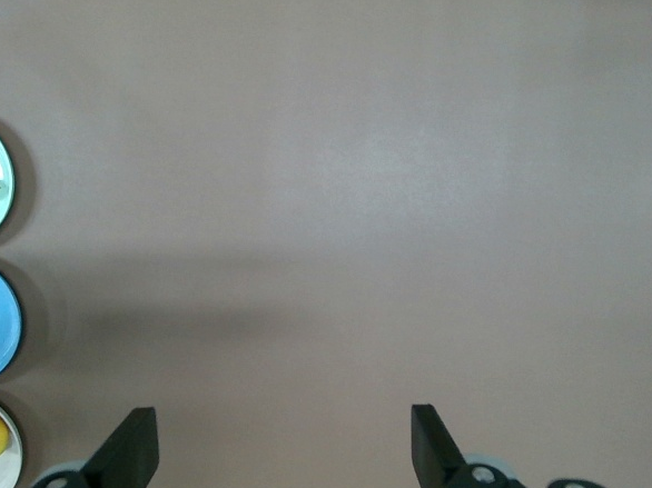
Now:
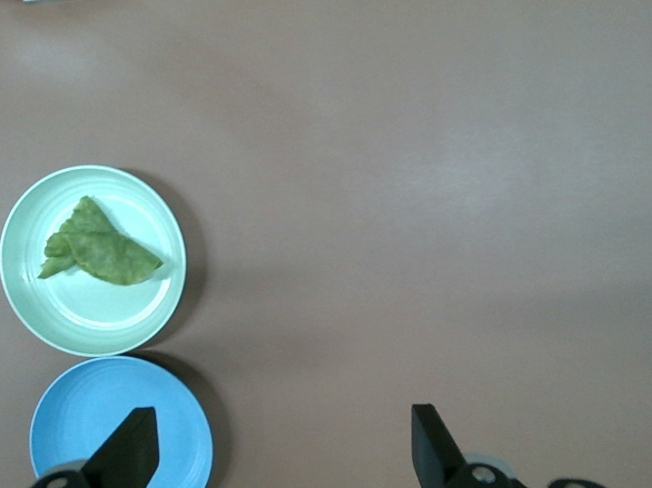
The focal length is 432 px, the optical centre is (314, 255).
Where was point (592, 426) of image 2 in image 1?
[302, 351]
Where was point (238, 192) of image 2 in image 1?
[64, 143]
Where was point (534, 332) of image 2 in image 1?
[269, 278]
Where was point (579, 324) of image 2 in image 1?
[301, 276]
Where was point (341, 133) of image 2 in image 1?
[145, 111]
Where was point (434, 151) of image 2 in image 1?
[211, 134]
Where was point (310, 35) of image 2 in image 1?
[131, 32]
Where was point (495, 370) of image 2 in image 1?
[238, 301]
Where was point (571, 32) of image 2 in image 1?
[320, 63]
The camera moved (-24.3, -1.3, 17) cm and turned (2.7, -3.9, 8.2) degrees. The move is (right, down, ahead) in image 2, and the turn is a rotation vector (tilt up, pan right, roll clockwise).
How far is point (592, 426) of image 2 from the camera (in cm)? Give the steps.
Match in image 1: (302, 351)
Lens distortion: small
With the camera's turn undone = (302, 351) rotated by (-2.7, 3.9, -8.2) degrees = (347, 371)
Disparity in x = 347 - 592 = -245 px
Pixels from centre = 347 - 314 = 33 px
Depth = (focal length · move right - pixels from centre · move ahead) / disparity = (432 · (-24.3) - 33 · 17) / (-245) = (-10497.6 - 561) / (-245) = -11058.6 / (-245) = 45.1 cm
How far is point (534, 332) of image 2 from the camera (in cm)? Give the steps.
Match in image 1: (269, 278)
Lens distortion: small
With the camera's turn undone = (269, 278) rotated by (-2.7, 3.9, -8.2) degrees = (304, 302)
Disparity in x = 304 - 534 = -230 px
Pixels from centre = 304 - 314 = -10 px
Depth = (focal length · move right - pixels from centre · move ahead) / disparity = (432 · (-24.3) - (-10) · 17) / (-230) = (-10497.6 - (-170)) / (-230) = -10327.6 / (-230) = 44.9 cm
